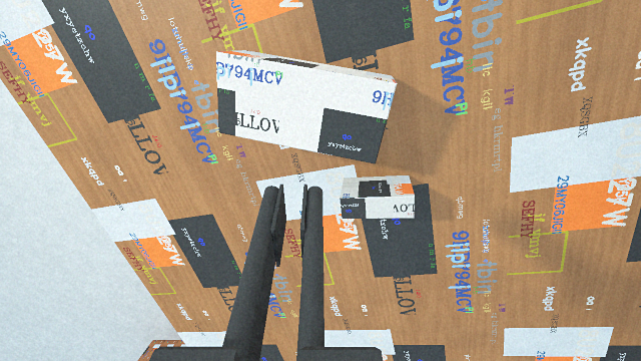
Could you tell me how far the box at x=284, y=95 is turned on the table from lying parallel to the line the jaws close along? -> 8°
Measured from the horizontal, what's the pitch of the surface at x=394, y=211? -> 0°
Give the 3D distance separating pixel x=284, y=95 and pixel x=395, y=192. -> 10.7 cm
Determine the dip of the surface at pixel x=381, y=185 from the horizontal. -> 90°
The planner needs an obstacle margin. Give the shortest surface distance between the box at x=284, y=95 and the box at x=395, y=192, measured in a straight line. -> 3.0 cm
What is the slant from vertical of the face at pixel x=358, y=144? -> 90°
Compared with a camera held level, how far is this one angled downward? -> 62°
